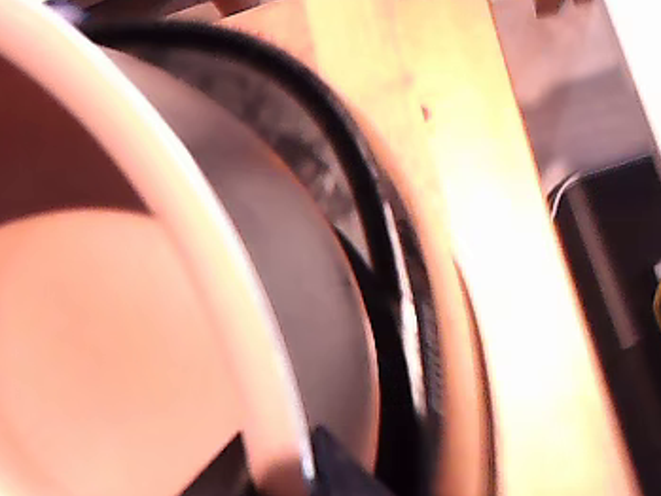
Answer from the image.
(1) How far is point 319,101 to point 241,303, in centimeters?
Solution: I get 16.3cm.
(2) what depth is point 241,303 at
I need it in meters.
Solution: Approximately 0.104m.
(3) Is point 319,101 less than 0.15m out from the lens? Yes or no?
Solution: no
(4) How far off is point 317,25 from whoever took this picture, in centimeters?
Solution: 47.6cm.
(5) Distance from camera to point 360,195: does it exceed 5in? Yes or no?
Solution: yes
